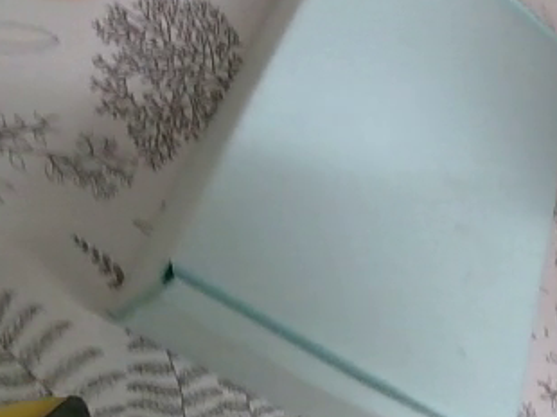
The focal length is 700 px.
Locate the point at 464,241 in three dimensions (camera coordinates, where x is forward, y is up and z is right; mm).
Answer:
(188, -9, 51)

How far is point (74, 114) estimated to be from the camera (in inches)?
7.56

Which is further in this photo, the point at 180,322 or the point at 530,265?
the point at 530,265

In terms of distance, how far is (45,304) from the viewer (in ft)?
0.574

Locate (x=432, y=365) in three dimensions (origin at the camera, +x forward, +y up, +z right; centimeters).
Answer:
(17.2, -3.9, 3.8)

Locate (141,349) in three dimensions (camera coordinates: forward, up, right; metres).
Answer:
(0.183, -0.035, -0.034)

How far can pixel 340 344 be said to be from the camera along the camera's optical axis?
16.1cm

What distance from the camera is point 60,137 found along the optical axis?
188mm

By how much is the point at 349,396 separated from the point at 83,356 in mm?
65

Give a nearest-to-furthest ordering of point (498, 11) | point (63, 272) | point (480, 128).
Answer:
point (63, 272)
point (480, 128)
point (498, 11)

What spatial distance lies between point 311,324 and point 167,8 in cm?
11.2

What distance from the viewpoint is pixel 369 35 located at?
193 millimetres

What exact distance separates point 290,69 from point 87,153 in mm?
59

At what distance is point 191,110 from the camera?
8.25 inches

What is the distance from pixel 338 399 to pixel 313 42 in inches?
3.54

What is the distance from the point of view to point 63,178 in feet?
0.609

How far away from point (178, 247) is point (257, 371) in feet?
0.127

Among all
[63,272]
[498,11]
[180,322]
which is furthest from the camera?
[498,11]

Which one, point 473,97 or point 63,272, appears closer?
point 63,272

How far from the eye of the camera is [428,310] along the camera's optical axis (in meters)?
0.176

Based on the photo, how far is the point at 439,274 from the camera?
18.1 cm

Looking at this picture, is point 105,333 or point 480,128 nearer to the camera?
point 105,333

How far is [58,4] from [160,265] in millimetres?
89
